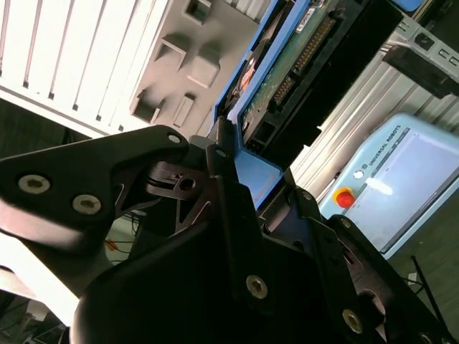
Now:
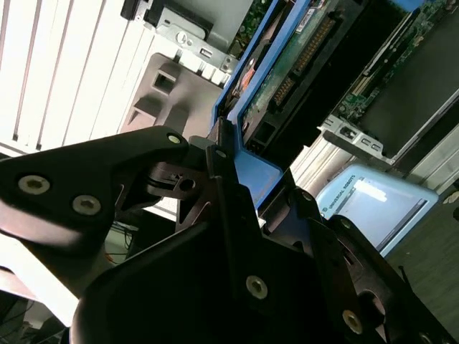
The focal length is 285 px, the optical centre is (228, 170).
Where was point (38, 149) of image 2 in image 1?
[51, 98]
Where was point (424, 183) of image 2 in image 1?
out of view
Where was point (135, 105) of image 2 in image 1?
[162, 38]
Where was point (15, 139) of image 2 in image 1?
[25, 86]
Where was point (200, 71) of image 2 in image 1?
[234, 3]
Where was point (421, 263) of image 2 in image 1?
[434, 253]
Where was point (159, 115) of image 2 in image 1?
[187, 55]
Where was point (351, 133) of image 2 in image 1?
[428, 42]
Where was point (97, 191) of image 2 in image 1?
on the gripper
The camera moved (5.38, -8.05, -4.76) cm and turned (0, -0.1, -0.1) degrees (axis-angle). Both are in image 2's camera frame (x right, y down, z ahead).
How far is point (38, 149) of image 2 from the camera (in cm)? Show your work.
In image 1: (51, 98)
Lens distortion: small
Without the rotation = (51, 98) rotated by (0, 0.1, 0.1) degrees = (52, 98)
Shift in y = 98 - 149 = -51 px
Pixels from centre = 98 - 170 = -72 px
Depth = (focal length · move down - pixels from centre · move ahead) / shift = (285 · (-8.05) - (-72) · (-4.76)) / (-51) = (-2294.25 - 342.72) / (-51) = -2636.97 / (-51) = 51.7 cm
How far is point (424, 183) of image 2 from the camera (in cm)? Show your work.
In image 1: out of view, so can't triangulate
Depth by eye ≈ 56.1 cm
